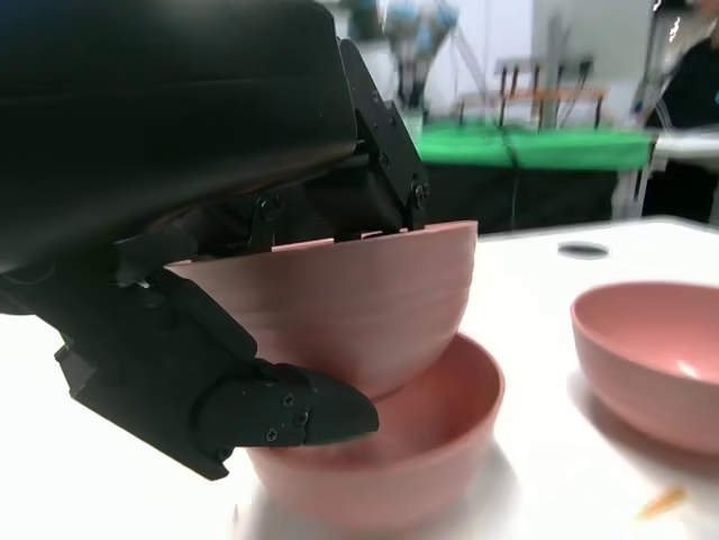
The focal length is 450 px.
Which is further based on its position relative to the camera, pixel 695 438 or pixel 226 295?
pixel 695 438

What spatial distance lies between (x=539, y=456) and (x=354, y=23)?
122.8cm

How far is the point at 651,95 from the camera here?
1.384 meters

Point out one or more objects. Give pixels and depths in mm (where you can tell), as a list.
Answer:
- bowl (652, 360)
- small orange scrap (662, 502): 189 mm

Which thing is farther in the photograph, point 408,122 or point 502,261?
point 408,122

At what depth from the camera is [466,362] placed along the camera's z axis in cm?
21.4

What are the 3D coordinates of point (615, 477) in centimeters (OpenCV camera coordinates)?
(11.5, 9.6, 20.3)

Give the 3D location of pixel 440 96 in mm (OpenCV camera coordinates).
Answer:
(292, -674, 1722)

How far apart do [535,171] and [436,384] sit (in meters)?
0.803

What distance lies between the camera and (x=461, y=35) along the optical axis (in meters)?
1.842

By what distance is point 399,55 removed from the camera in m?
1.246

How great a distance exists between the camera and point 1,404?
0.914 ft

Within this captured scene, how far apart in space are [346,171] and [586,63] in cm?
154.1

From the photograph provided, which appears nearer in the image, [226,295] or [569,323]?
[226,295]

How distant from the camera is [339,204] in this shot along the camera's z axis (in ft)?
0.401

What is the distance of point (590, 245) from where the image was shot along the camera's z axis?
1.758ft

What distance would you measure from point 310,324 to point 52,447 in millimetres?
211

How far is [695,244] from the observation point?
20.46 inches
